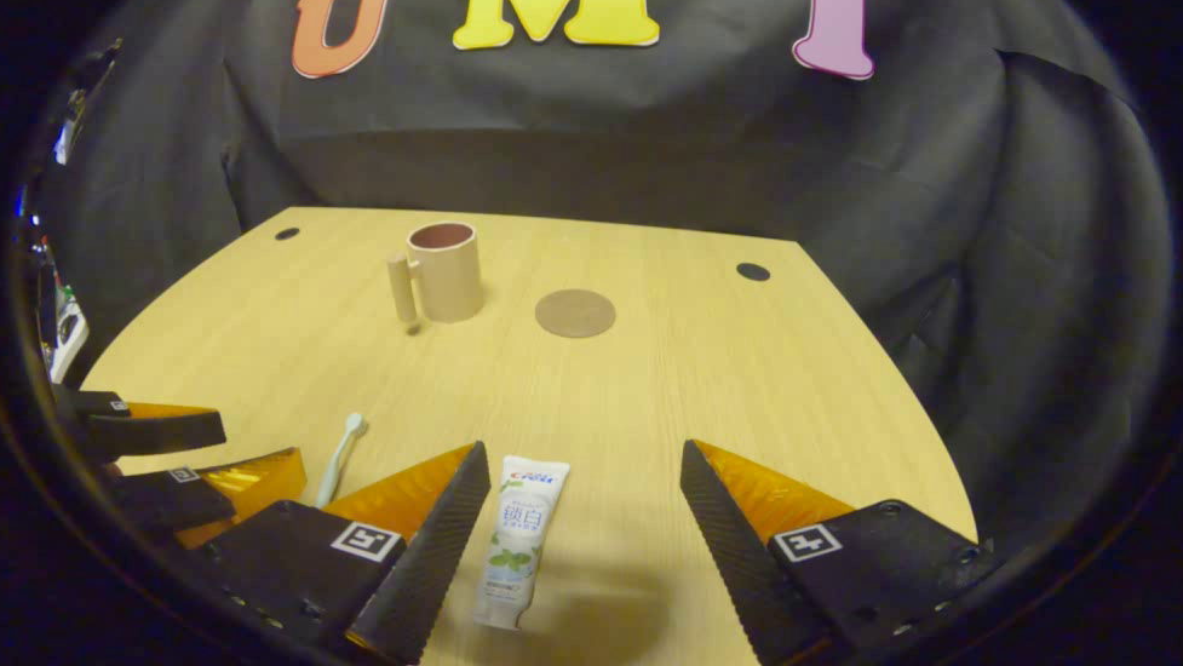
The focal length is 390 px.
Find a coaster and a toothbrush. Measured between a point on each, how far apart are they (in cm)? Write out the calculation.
Coaster: at (575, 313), depth ~ 43.2 cm
Toothbrush: at (355, 428), depth ~ 25.4 cm
Offset in the image plane ~ 20.1 cm
Depth offset = 43.2 - 25.4 = 17.8 cm
Distance = sqrt(offset in the image plane**2 + depth offset**2) = sqrt(20.1**2 + 17.8**2) = 26.8 cm
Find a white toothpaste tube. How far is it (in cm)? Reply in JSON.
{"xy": [533, 478], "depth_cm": 24.2}
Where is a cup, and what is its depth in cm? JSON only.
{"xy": [441, 264], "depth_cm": 36.5}
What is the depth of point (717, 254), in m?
0.58
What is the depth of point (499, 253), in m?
0.55
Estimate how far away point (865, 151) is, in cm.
51.6
